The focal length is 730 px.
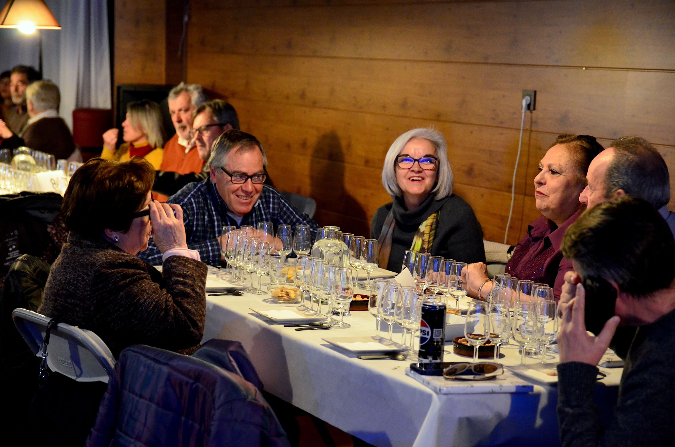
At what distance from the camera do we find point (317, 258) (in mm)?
2500

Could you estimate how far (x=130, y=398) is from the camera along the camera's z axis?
168cm

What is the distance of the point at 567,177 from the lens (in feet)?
10.3

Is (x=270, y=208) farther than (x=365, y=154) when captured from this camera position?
No

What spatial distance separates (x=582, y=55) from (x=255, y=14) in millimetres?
3103

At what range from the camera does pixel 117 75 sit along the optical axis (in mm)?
7156

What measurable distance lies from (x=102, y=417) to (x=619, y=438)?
1.17 meters

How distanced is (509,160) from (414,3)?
1.28 m

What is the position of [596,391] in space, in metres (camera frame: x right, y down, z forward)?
(0.70, 0.45, 1.98)

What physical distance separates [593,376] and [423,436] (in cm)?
44

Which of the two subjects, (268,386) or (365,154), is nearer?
(268,386)

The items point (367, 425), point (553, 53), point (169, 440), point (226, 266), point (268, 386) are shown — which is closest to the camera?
point (169, 440)

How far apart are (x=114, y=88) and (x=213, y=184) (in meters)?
4.16

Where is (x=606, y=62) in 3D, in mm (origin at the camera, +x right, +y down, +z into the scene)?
(1370, -823, 3725)

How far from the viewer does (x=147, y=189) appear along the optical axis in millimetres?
2299

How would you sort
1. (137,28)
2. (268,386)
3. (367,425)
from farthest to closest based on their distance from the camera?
1. (137,28)
2. (268,386)
3. (367,425)

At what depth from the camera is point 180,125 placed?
596 cm

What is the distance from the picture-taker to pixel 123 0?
6988mm

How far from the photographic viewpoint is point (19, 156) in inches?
211

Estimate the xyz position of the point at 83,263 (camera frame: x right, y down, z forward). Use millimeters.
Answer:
(-734, 116, 2117)

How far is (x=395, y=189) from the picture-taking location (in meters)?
3.90

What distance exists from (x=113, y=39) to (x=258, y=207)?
5.17 m
